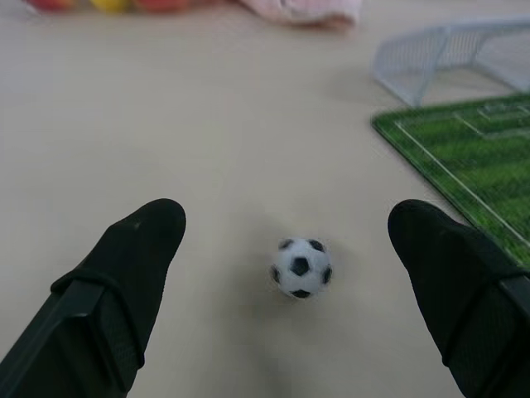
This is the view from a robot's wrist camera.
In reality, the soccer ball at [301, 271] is 2 centimetres wide.
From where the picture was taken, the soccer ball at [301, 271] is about 11 centimetres away.
